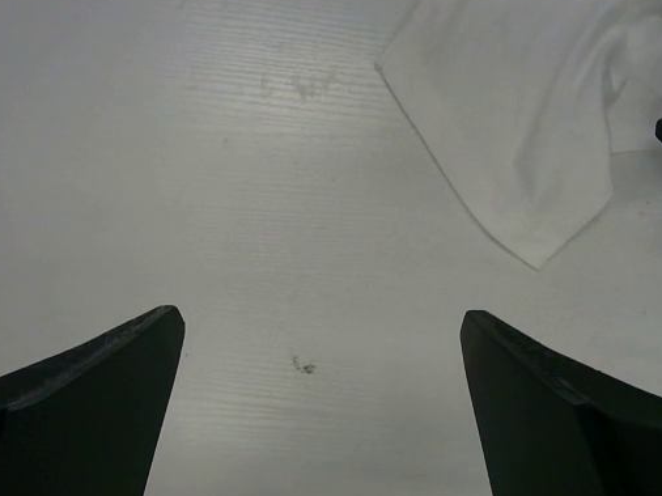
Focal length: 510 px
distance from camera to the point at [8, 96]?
34.8 centimeters.
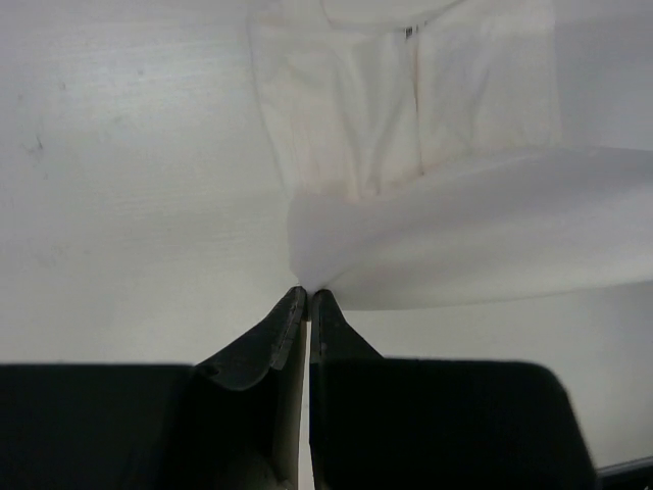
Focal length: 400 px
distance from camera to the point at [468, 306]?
38.0 centimeters.
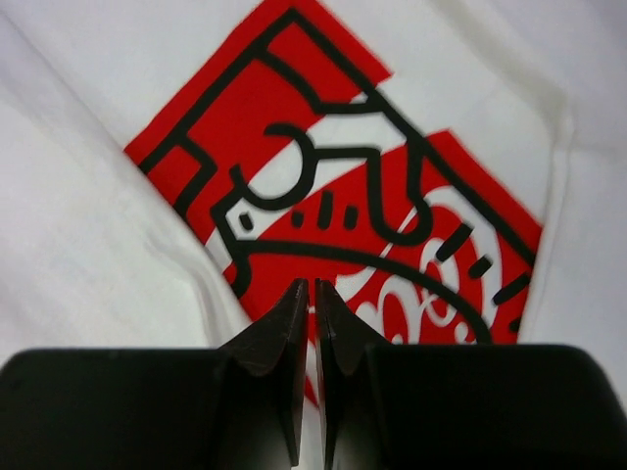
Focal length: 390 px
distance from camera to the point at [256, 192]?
18.7 centimeters.
